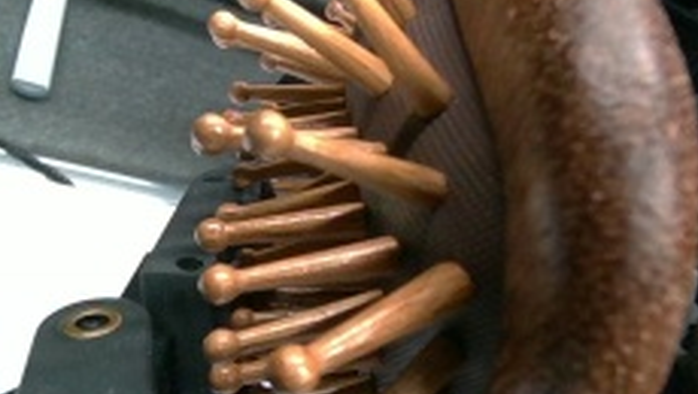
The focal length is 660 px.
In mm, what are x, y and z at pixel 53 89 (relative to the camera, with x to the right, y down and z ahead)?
(-588, -214, 1313)

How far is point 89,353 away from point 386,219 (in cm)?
3.8

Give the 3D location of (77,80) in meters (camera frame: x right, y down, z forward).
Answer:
(-0.559, -0.240, 1.360)

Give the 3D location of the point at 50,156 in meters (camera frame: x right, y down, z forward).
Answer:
(-0.544, -0.074, 1.199)

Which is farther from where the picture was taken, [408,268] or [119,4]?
[119,4]

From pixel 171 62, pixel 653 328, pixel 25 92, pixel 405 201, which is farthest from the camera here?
pixel 171 62

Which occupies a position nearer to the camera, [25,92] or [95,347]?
[95,347]

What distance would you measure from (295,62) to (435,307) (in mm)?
42

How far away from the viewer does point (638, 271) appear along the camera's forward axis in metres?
0.054

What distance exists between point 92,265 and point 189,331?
29.1 cm

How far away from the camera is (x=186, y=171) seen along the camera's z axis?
1.343m

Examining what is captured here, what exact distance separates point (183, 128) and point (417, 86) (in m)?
1.401

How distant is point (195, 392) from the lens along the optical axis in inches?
3.34

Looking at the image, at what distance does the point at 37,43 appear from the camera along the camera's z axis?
1.319 m

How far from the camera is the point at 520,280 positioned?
59mm

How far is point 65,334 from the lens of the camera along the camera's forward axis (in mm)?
75

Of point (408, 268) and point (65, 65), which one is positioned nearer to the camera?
point (408, 268)

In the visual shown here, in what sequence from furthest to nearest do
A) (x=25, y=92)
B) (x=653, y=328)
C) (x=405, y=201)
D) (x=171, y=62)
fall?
(x=171, y=62) → (x=25, y=92) → (x=405, y=201) → (x=653, y=328)

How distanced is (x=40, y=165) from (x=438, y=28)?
1.233 metres

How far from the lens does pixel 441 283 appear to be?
70 mm

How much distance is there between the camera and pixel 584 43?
2.22 inches

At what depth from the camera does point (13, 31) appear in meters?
1.364

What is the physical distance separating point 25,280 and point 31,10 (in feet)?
4.095
